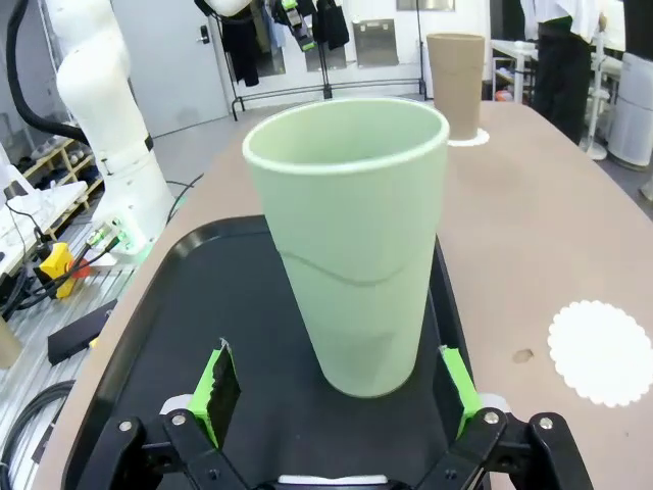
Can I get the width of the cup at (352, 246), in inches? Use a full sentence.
To fit around the cup at (352, 246), the fingers should spread 2.8 in.

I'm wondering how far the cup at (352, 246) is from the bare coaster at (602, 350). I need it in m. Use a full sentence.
The vector from the bare coaster at (602, 350) to the cup at (352, 246) has a length of 0.217 m.

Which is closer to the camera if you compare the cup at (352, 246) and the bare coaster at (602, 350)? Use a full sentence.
Depth-wise, of the cup at (352, 246) and the bare coaster at (602, 350), the nearer is the cup.

